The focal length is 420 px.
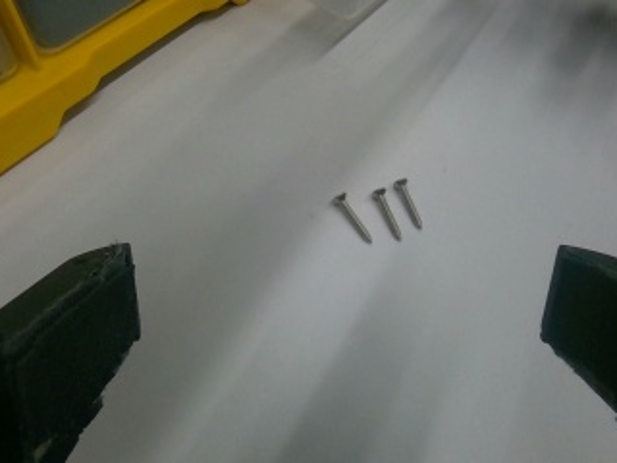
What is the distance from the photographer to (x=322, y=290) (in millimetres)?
165

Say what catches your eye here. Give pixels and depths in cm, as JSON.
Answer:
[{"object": "screws", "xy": [388, 215], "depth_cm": 18.7}]

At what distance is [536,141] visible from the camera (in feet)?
0.75

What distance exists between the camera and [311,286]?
6.48 inches

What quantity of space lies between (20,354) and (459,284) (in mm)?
156

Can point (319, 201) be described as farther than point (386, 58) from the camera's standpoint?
No

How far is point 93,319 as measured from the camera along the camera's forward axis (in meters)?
0.07

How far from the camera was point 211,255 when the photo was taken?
0.546 feet

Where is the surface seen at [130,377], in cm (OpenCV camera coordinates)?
(-5.9, 4.9, 13.8)

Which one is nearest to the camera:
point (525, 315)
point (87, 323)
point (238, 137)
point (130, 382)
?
point (87, 323)

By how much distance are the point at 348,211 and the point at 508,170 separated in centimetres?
9.2

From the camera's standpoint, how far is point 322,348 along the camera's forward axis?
152mm

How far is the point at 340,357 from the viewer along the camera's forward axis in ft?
0.49

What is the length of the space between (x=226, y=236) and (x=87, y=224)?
0.06 meters

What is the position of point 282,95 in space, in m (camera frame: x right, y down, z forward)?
(-0.014, -0.073, 0.224)

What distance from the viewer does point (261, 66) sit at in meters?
0.23

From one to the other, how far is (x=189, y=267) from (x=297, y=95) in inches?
4.53

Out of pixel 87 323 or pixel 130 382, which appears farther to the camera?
pixel 130 382
